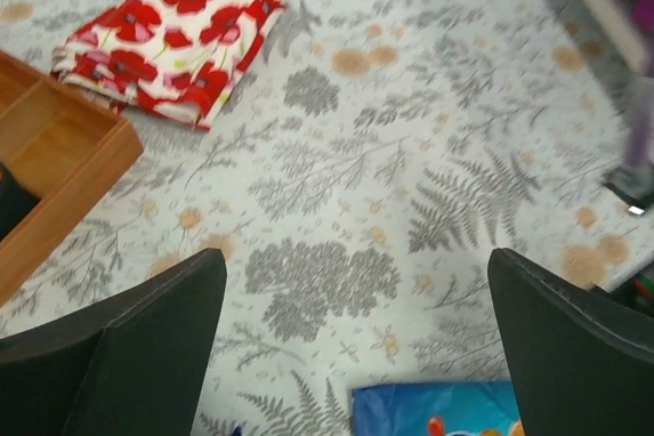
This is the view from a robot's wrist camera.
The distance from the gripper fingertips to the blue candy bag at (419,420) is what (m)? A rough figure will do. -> roughly 0.27 m
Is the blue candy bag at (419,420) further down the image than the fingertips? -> yes
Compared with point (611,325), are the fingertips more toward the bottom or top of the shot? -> top
